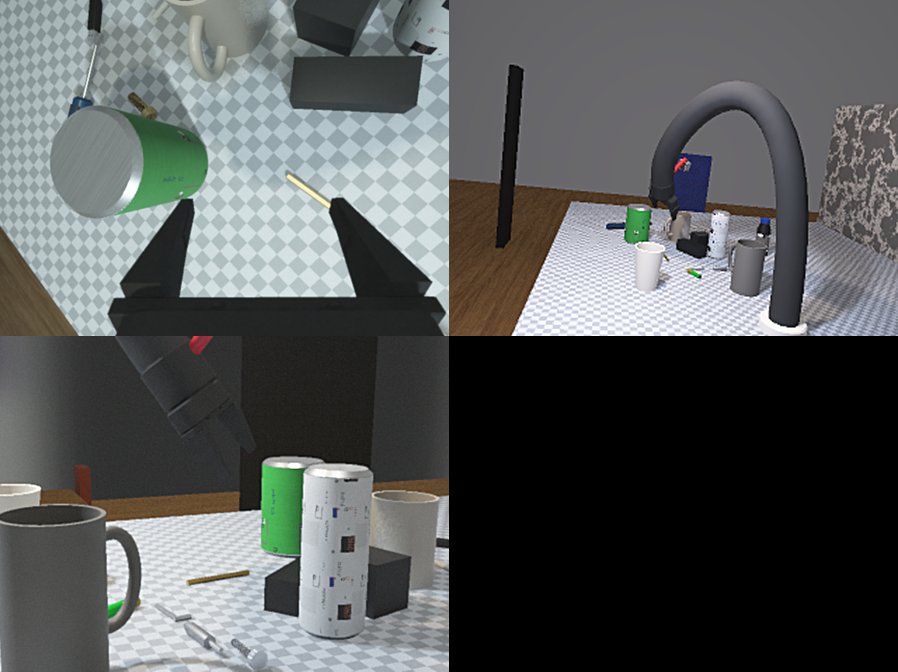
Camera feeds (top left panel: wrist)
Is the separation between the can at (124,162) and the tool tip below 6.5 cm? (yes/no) no
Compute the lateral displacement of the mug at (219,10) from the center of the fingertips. The lateral move that lines the hand up with the mug at (219,10) is 2.5 cm to the left.
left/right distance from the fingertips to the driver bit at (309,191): For the fingers to line up with the driver bit at (309,191), the hand should shift 4.9 cm to the right.
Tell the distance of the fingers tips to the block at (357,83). The distance separating the block at (357,83) from the fingertips is 13.0 cm.
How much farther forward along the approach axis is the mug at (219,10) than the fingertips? The forward offset of the mug at (219,10) from the gripper's fingertips along the tool axis is 11.3 cm.
